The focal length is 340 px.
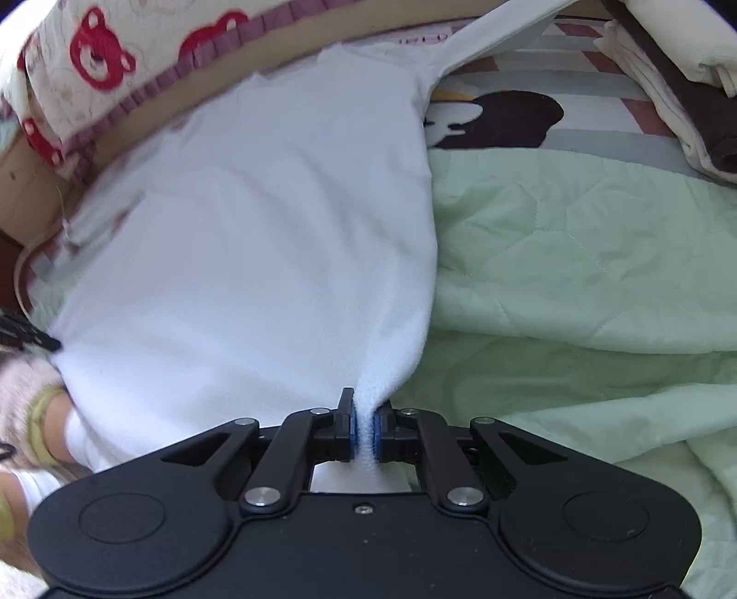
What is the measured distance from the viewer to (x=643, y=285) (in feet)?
0.534

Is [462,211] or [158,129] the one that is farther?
[158,129]

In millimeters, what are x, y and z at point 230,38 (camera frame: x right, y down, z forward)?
(-252, -545, 461)

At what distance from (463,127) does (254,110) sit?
329 mm

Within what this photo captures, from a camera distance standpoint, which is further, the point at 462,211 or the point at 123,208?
the point at 123,208

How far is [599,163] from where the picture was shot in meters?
0.207

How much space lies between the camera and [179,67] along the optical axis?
0.512m

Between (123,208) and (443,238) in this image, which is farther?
(123,208)

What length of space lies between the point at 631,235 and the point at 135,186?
30.56 inches

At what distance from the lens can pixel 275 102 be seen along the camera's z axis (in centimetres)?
41.9

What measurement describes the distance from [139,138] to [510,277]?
0.985m

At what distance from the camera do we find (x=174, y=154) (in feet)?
1.685

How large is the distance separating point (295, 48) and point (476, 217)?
1.830 ft

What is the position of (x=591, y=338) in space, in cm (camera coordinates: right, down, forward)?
(12.8, 0.8, 16.4)

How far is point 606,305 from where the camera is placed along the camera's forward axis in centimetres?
16.7

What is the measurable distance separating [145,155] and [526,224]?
805 millimetres

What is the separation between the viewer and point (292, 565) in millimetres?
43

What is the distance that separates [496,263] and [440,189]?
75 millimetres

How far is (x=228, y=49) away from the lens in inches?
19.07

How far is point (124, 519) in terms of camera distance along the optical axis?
1.78 inches

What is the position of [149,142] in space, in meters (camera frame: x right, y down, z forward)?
(-0.522, -0.444, 0.651)

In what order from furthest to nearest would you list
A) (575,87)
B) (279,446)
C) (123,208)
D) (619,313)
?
(123,208) > (575,87) > (619,313) > (279,446)

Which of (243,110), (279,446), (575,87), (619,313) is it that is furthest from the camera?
(243,110)
